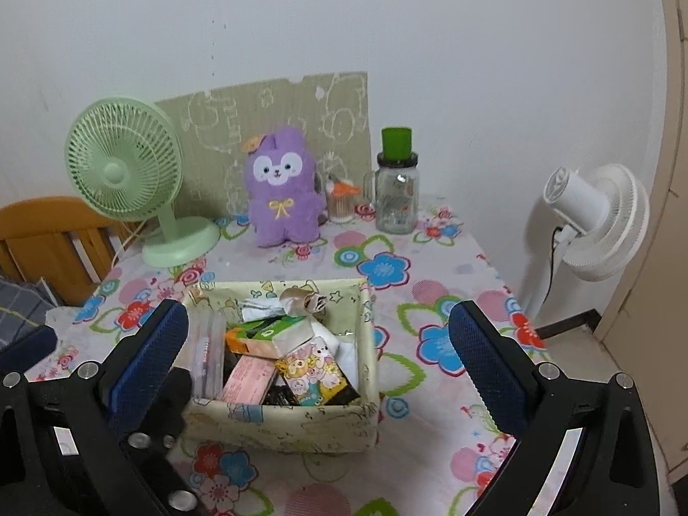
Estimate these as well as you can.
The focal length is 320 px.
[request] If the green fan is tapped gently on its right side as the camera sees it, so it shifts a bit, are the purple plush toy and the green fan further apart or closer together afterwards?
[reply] further apart
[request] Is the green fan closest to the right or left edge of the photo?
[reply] left
